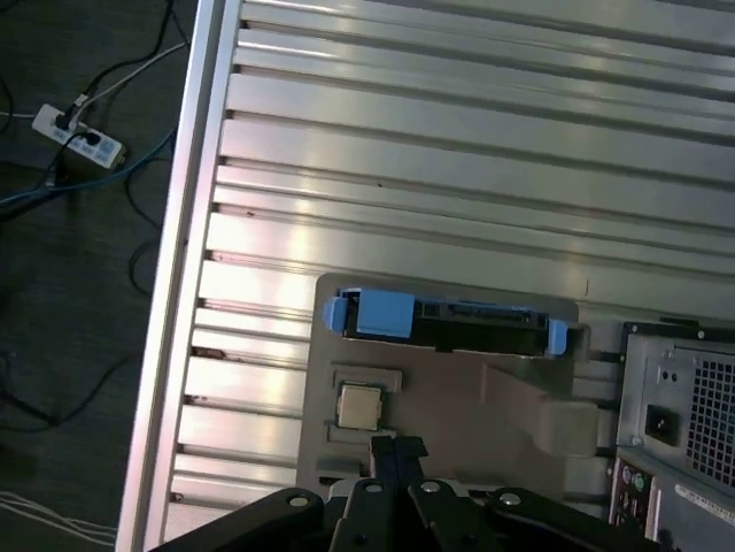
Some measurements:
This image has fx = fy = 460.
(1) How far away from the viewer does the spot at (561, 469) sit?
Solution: ~0.371 m
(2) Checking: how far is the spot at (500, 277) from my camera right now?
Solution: ~0.380 m
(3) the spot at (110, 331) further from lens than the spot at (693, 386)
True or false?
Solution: true
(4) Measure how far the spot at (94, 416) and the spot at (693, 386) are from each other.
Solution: ~1.310 m
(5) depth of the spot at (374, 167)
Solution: ~0.382 m
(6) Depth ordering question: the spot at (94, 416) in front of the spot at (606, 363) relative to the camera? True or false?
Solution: false
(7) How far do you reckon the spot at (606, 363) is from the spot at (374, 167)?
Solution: ~0.256 m
